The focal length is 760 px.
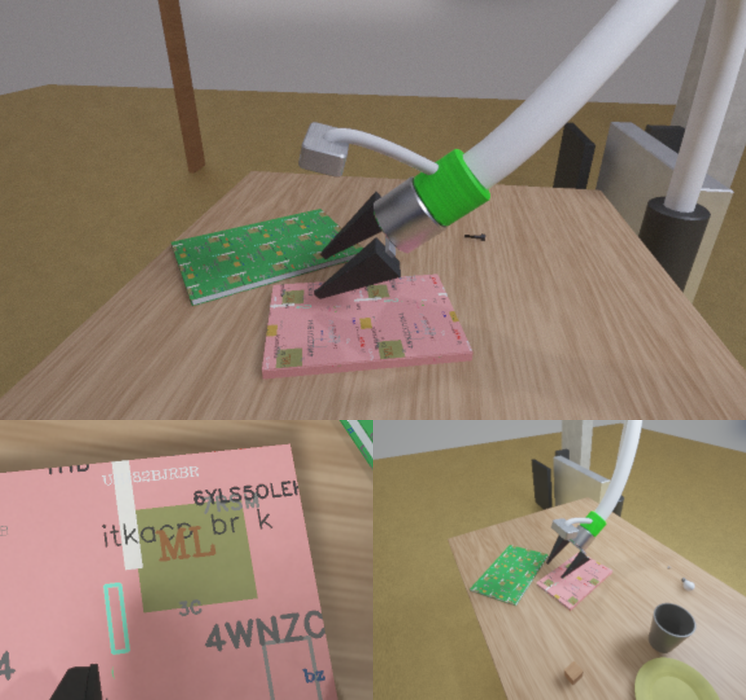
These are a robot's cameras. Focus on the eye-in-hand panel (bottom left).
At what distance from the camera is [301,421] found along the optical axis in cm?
20.5

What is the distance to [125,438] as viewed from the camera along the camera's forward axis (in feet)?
0.65

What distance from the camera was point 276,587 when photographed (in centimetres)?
18.1

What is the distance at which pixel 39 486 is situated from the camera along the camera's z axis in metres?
0.18

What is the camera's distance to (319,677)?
17.7 cm

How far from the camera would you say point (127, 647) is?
17.5 cm

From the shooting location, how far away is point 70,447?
7.77 inches
